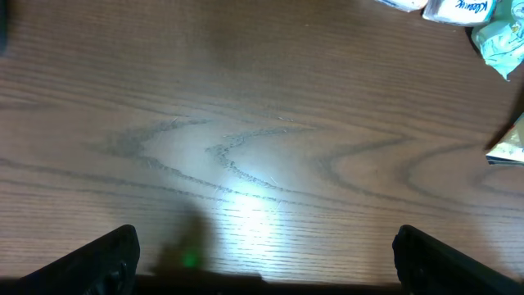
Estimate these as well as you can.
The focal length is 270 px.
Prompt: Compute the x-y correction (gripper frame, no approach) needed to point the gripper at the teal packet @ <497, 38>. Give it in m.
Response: 0.218 m right, then 0.056 m up

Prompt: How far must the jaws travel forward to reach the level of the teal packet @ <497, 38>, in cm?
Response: 19.5 cm

